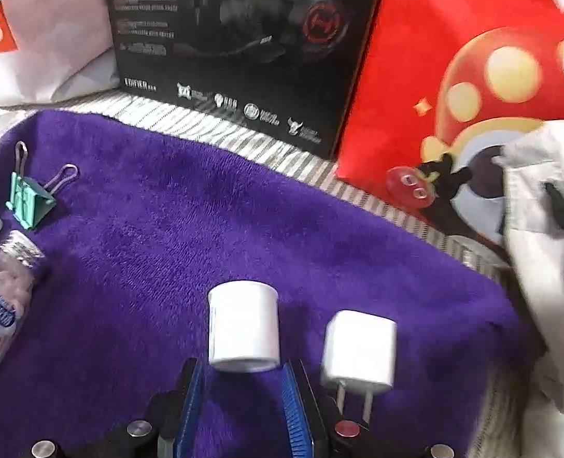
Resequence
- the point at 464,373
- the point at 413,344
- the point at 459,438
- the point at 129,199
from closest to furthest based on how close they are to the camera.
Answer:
the point at 459,438 < the point at 464,373 < the point at 413,344 < the point at 129,199

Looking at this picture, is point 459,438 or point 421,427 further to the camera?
point 421,427

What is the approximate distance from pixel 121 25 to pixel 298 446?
303mm

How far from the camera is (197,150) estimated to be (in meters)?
0.16

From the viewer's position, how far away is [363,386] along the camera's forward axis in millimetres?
113

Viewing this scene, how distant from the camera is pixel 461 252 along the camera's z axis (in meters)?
0.19

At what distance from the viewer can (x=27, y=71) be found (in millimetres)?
201

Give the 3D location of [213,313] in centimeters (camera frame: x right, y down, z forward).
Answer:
(-2.7, 3.4, 12.2)

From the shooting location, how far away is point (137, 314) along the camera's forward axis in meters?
0.14

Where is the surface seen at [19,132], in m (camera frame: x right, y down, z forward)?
(-0.191, -0.085, 0.174)

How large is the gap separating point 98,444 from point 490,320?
0.526ft

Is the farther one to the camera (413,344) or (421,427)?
(413,344)

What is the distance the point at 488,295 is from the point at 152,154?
193mm

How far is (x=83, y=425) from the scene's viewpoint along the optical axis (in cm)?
10.0

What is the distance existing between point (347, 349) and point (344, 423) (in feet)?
0.14

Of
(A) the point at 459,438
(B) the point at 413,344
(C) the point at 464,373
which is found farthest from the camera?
(B) the point at 413,344

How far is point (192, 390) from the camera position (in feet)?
0.28

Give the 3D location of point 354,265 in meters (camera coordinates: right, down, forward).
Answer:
(0.036, 0.017, 0.156)

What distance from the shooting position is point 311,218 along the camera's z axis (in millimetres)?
156

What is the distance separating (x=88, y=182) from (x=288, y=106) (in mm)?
143

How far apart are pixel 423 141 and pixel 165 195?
0.15m

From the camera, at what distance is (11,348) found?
112 mm

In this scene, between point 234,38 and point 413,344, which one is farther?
point 234,38
